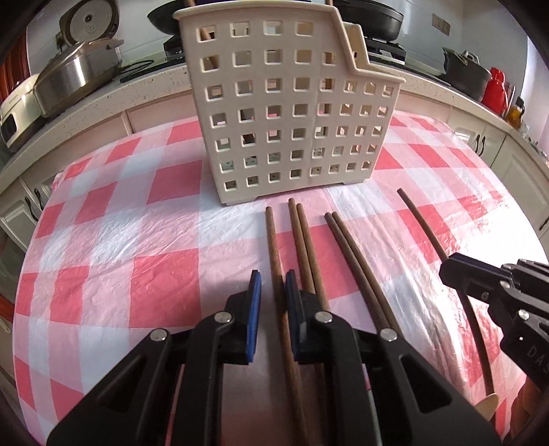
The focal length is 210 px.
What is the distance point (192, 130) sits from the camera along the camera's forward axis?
269mm

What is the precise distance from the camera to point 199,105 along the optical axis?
102 mm

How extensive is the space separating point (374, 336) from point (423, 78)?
492 mm

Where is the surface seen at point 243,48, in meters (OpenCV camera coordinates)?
(-0.016, -0.092, 0.081)

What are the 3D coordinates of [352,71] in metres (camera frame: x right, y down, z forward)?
(0.049, -0.096, 0.100)

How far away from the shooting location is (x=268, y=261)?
14.2 cm

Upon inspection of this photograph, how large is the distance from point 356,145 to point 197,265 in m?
0.15

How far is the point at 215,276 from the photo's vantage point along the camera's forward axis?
0.14m

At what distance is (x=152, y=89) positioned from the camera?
22.4 centimetres

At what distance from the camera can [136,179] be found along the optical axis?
0.20 m

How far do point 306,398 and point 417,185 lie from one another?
22.6 cm

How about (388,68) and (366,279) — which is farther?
(388,68)

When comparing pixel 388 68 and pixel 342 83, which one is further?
pixel 388 68

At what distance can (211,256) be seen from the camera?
14.5cm

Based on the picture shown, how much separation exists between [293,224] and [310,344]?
0.328 feet

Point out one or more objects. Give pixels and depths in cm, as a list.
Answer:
- perforated cream basket (292,113): 12.1 cm
- tabletop (103,240): 15.2 cm

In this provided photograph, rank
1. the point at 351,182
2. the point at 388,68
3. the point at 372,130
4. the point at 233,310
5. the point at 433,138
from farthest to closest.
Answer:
the point at 433,138 → the point at 388,68 → the point at 351,182 → the point at 372,130 → the point at 233,310

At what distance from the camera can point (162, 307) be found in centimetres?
12.0
